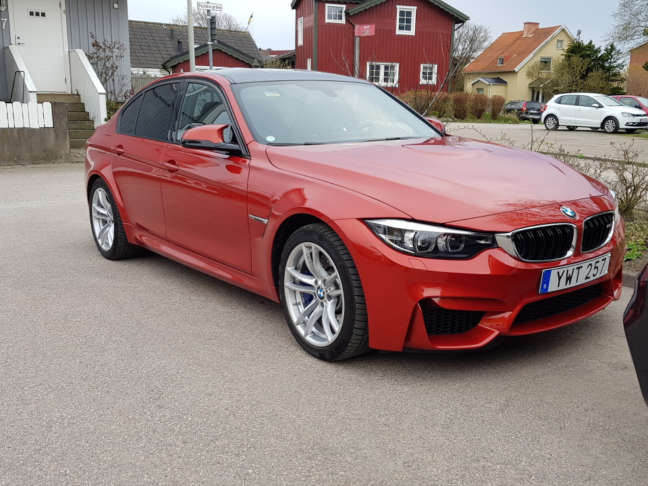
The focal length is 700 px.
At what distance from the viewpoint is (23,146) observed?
44.0ft

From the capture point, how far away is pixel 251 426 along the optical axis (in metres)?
3.17

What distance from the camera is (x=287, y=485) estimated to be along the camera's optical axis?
2686 millimetres

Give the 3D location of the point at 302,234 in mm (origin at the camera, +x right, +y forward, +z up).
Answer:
(-117, 3769, 45)

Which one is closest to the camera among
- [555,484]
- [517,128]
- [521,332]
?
[555,484]

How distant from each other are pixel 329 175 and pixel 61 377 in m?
1.77

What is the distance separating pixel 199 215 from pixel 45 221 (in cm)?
412

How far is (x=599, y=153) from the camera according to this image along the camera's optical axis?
16018mm

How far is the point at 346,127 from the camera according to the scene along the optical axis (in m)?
4.66

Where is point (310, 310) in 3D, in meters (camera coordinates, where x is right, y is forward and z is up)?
(-0.08, 3.95, -0.38)

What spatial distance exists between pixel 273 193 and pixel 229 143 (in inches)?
24.0

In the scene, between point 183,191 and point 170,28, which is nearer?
point 183,191

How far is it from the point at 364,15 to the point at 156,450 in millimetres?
42134

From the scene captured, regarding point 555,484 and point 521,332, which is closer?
point 555,484

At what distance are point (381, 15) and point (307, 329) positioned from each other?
136 feet

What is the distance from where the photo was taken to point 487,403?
333cm

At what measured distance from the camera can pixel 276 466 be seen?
9.25 feet

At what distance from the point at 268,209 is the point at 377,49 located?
3954 cm

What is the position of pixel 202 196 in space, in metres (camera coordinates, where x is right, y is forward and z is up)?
(-0.79, 4.61, 0.31)

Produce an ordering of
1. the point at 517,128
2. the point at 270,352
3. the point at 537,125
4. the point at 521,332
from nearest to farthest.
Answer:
the point at 521,332 < the point at 270,352 < the point at 517,128 < the point at 537,125

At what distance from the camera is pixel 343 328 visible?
11.9ft

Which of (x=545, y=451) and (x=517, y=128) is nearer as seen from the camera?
(x=545, y=451)

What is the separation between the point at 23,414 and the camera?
3.32 meters
